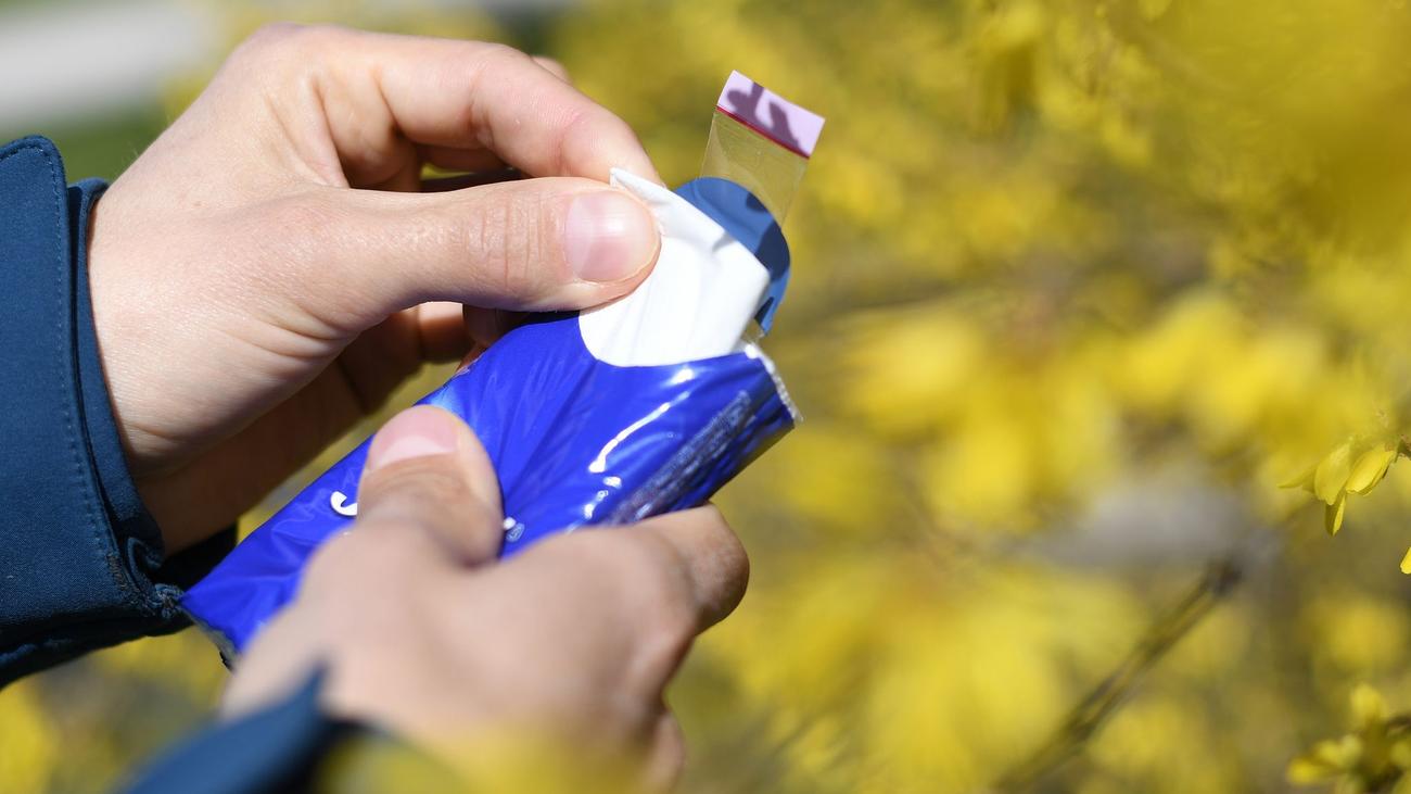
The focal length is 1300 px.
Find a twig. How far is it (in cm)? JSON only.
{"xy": [1123, 680], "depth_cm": 26.9}
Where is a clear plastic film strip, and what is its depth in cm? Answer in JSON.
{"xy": [761, 143], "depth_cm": 21.5}
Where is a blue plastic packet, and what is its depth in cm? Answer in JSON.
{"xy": [583, 403], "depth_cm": 21.0}
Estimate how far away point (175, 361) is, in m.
0.25
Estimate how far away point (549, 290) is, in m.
0.23
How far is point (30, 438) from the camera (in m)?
0.23
